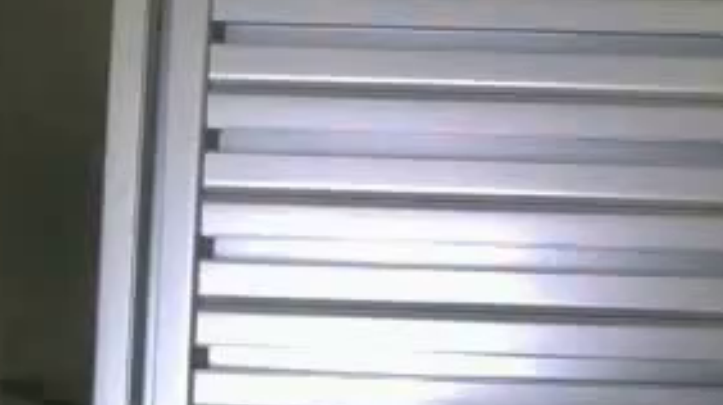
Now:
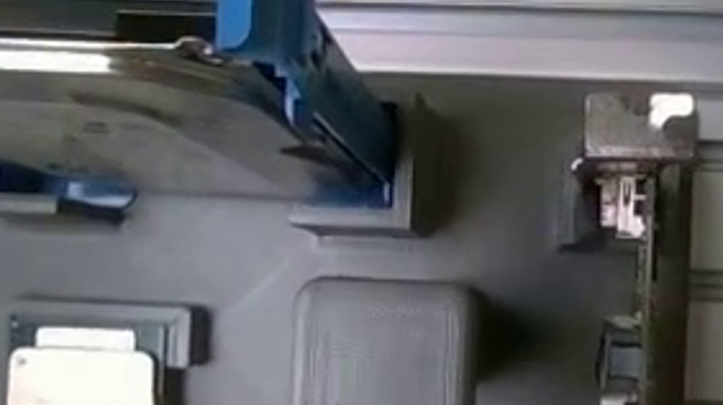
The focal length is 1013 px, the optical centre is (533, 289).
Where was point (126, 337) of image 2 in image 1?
out of view
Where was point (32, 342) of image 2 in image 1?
out of view
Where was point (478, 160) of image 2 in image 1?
out of view
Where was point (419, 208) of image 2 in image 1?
out of view
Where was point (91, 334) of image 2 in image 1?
out of view
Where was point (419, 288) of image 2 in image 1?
out of view
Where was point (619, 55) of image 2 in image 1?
out of view
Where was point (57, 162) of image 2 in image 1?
out of view
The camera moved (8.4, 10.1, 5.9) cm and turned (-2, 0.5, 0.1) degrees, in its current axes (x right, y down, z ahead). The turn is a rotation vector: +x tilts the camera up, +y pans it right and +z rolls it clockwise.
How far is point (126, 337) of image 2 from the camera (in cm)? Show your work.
In image 1: out of view, so can't triangulate
Estimated depth ≈ 28.8 cm
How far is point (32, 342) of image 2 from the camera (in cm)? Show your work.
In image 1: out of view, so can't triangulate
Estimated depth ≈ 28.8 cm
